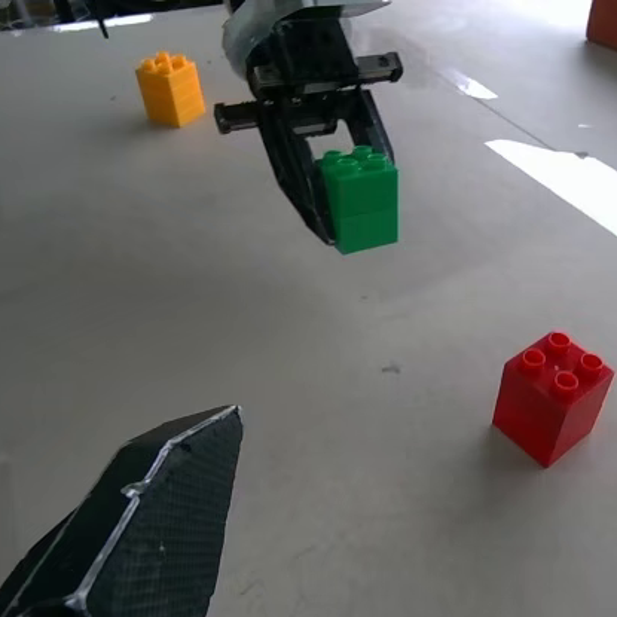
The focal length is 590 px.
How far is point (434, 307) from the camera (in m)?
0.293
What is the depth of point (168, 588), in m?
0.070
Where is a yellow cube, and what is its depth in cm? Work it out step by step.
Position in the image: (170, 86)
Edges: (160, 53), (182, 127)
Span in the image = √((182 - 160)² + (127 - 53)²) = 77 px
True span ≈ 5.3 cm
Distance from the camera = focal length × true span / span in the image = 590 × 5.3 / 77 = 40.6 cm
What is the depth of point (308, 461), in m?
0.228
